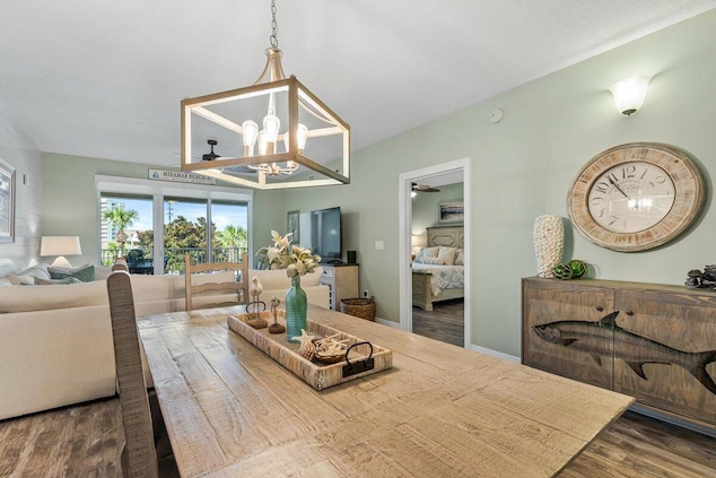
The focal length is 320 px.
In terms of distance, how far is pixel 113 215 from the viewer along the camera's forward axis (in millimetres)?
5564

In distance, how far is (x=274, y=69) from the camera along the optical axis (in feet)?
4.70

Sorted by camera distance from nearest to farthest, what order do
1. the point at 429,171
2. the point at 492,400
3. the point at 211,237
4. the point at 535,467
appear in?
the point at 535,467 → the point at 492,400 → the point at 429,171 → the point at 211,237

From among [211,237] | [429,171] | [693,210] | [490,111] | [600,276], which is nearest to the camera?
[693,210]

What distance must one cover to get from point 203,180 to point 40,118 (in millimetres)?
2633

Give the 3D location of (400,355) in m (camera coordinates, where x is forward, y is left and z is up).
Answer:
(1.32, -0.17, -0.47)

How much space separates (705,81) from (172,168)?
22.5 feet

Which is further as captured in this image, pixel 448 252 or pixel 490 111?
pixel 448 252

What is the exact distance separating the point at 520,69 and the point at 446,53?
707 mm

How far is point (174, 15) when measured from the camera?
1950 mm

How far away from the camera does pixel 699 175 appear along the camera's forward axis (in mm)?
1968

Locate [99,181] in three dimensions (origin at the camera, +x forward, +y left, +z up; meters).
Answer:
(5.30, 4.22, 0.94)

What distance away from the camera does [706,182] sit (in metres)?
1.99

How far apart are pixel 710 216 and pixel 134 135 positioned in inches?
221

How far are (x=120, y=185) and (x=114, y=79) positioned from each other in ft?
11.4

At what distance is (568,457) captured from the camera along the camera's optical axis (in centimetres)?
69

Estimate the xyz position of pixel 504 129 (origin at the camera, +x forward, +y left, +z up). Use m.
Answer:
(3.01, -1.36, 1.02)

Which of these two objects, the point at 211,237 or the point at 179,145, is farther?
the point at 211,237

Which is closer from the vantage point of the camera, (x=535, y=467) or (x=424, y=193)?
(x=535, y=467)

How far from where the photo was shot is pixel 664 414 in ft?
6.11

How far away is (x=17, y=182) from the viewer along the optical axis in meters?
3.75

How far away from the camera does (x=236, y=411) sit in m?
0.88

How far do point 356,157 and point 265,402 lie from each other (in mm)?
4376
